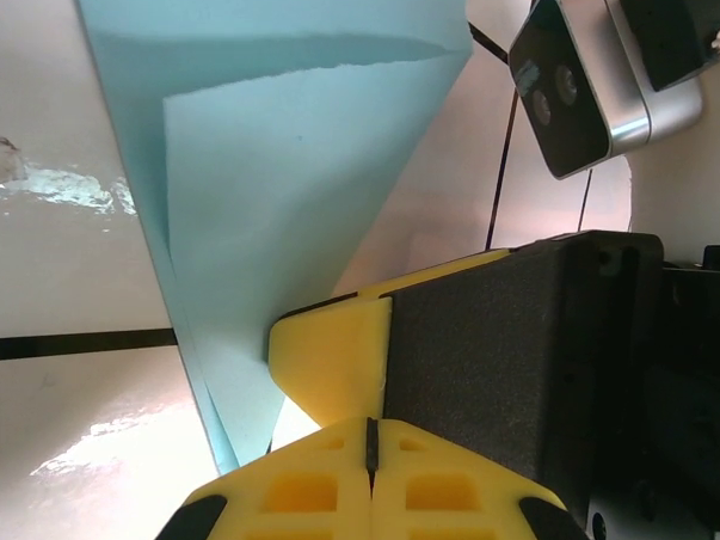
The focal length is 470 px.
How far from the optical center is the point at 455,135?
16.3 cm

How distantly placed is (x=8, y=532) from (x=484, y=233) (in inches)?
6.56

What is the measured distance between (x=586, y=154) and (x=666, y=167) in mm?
18

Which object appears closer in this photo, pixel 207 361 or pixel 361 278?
pixel 207 361

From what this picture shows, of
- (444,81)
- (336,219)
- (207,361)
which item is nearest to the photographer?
(207,361)

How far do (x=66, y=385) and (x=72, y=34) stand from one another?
0.206ft

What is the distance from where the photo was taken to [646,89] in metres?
0.096

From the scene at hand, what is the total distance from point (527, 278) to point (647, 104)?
0.154 feet

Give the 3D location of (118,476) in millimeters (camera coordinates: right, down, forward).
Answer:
(-51, 44, 100)

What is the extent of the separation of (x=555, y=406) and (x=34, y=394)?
95 mm

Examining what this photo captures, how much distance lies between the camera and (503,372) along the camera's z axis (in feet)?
0.282

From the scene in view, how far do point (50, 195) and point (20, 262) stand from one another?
0.041ft

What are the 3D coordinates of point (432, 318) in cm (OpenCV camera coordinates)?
(1.4, 0.9, 9.1)

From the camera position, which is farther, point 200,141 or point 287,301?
point 287,301

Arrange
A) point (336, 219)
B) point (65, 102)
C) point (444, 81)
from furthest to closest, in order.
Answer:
point (444, 81) → point (336, 219) → point (65, 102)

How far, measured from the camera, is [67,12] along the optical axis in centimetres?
7.8

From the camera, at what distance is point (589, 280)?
0.289ft

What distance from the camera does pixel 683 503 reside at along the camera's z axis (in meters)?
0.075

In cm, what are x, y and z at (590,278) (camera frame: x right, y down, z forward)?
(4.3, 0.2, 8.8)

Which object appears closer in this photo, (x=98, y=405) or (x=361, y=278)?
(x=98, y=405)

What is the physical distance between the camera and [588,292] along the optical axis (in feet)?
0.288

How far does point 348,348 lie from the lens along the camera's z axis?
0.098 m

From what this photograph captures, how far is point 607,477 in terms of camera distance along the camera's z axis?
3.59 inches
